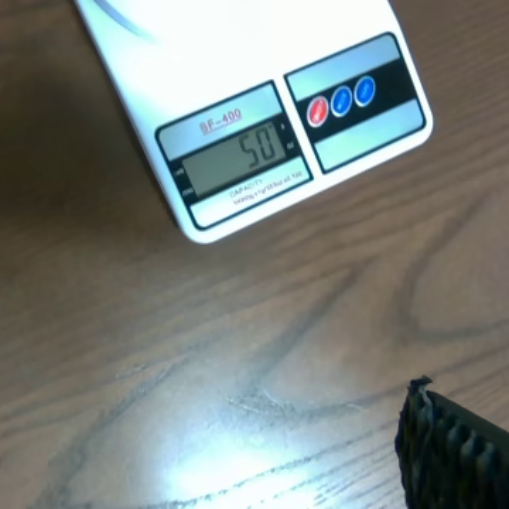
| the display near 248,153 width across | 20mm |
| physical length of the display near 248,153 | 50mm |
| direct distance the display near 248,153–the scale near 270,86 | 36mm |
